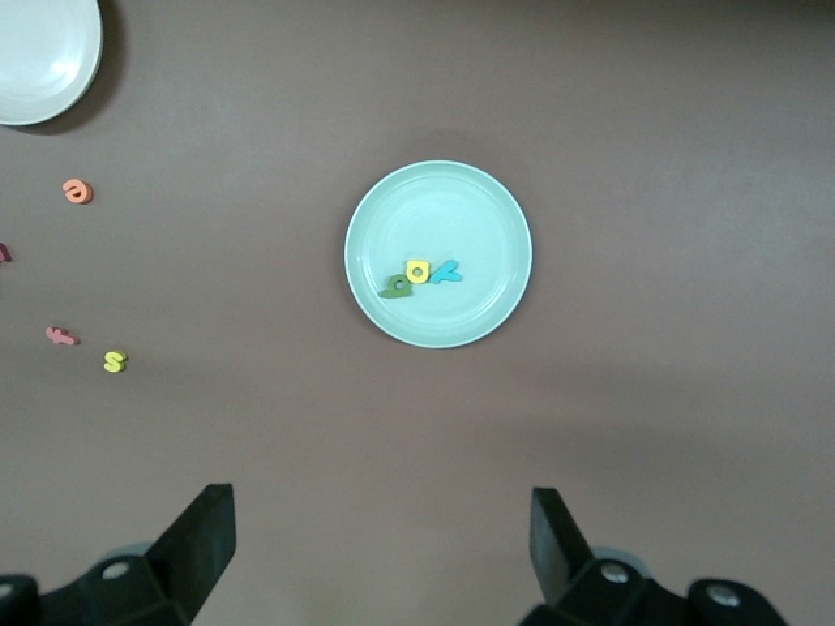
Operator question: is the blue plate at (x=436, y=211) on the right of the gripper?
yes
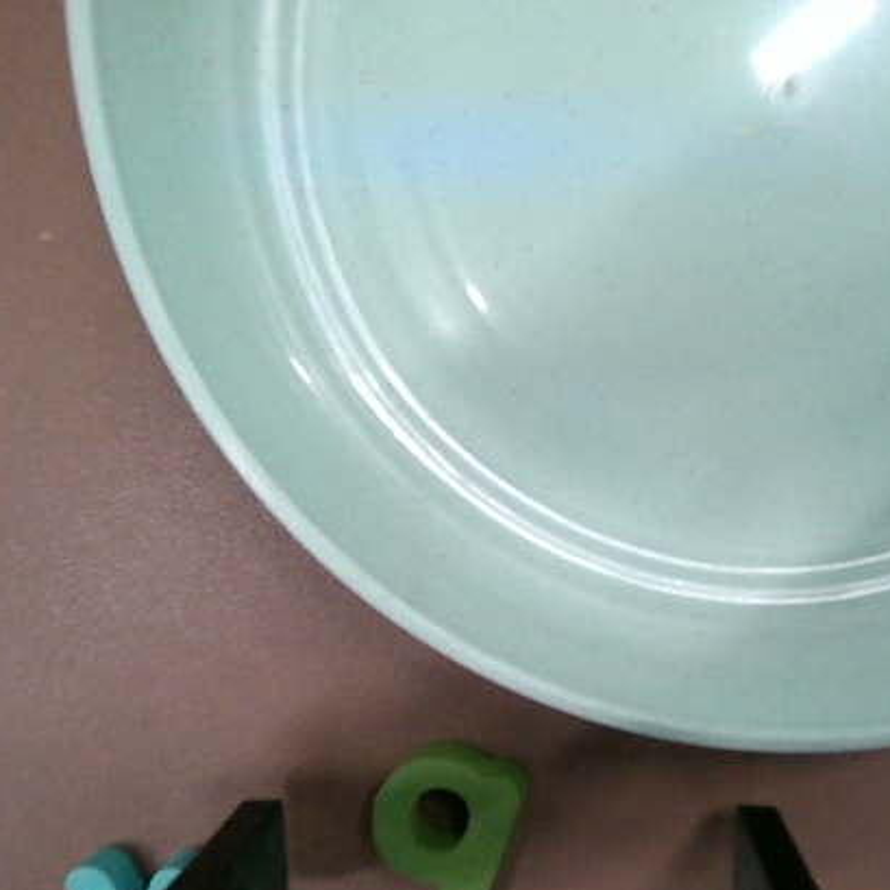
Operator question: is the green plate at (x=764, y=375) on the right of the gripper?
yes
